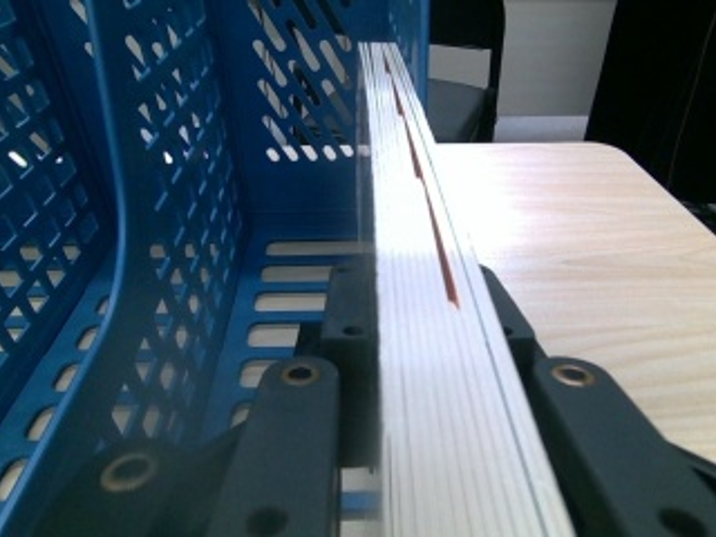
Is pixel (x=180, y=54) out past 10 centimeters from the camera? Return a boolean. true
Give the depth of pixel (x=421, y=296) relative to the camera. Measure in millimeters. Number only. 81
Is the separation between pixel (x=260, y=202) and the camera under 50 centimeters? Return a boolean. true
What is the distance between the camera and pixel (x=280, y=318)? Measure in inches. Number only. 10
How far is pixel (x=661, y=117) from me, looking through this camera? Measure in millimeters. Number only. 1191
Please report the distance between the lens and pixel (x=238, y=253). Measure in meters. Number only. 0.27
